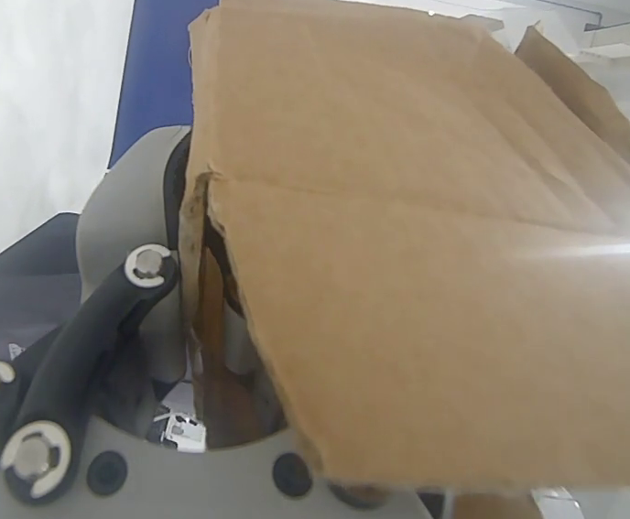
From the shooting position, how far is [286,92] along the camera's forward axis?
101 millimetres

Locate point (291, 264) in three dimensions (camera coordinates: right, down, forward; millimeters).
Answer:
(-4, 1, 80)

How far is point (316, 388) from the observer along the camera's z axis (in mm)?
72

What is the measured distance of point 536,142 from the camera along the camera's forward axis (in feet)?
0.375

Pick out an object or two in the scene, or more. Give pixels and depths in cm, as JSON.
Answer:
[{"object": "carton", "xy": [414, 200], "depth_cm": 9.4}]

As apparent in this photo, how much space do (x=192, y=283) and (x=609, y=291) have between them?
0.079 metres

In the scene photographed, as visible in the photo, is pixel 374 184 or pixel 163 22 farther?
pixel 163 22

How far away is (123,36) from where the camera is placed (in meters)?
0.486

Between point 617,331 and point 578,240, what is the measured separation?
1.9cm

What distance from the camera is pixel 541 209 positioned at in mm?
102

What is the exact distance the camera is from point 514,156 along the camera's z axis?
109mm

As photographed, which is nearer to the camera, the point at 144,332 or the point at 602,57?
the point at 144,332

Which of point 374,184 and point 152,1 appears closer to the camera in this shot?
point 374,184

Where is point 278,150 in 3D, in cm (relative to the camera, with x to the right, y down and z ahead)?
(-0.7, -2.3, 9.2)

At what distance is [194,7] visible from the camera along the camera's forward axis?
589mm

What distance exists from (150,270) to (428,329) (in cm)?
5.2

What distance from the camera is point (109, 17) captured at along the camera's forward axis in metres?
0.420

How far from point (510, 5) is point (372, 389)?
21.197 feet
